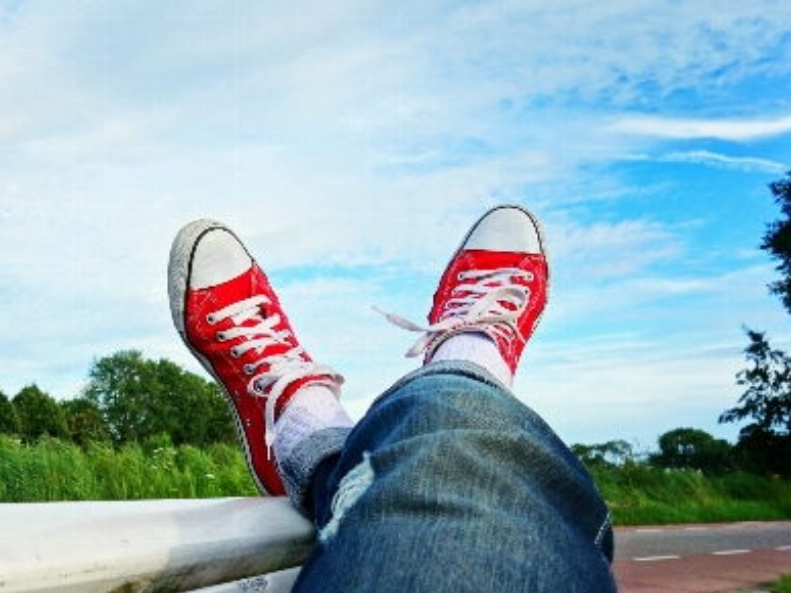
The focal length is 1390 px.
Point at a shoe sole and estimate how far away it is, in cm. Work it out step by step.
Location: (178, 315)
Endpoints: (182, 230), (262, 493)
Size in pixels = sqrt((262 - 182)**2 + (493 - 230)**2) = 275 px
Physical size ~ 25.5 cm
Depth = focal length * physical size / size in pixels = 1390 * 25.5 / 275 = 128.9 cm
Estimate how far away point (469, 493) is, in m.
0.73
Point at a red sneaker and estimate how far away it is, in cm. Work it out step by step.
Location: (240, 338)
Endpoints: (195, 221), (283, 493)
Size in pixels = sqrt((283 - 195)**2 + (493 - 221)**2) = 286 px
Physical size ~ 25.9 cm
Depth = focal length * physical size / size in pixels = 1390 * 25.9 / 286 = 125.9 cm
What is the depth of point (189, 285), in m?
1.28
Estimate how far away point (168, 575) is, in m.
0.75
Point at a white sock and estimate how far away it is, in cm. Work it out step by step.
Location: (475, 354)
Endpoints: (444, 342), (512, 373)
Size in pixels = sqrt((512 - 444)**2 + (373 - 342)**2) = 75 px
Physical size ~ 6.3 cm
Depth = focal length * physical size / size in pixels = 1390 * 6.3 / 75 = 116.8 cm
